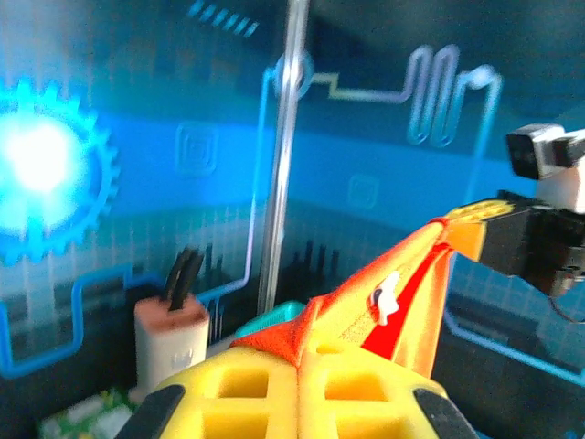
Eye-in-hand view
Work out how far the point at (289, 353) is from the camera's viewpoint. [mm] 76 millimeters
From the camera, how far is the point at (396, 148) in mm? 821 millimeters
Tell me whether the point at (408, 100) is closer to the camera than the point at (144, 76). nope
